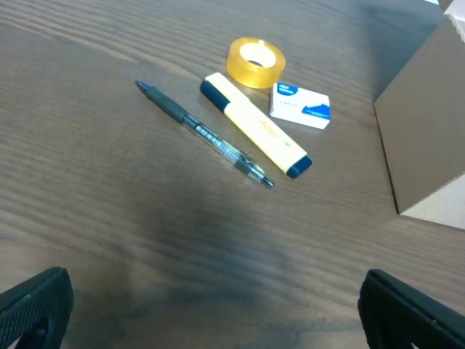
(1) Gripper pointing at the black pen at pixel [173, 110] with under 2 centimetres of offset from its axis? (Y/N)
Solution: N
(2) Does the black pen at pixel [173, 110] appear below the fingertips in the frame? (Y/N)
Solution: N
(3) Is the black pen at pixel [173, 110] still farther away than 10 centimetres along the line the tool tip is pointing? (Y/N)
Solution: Y
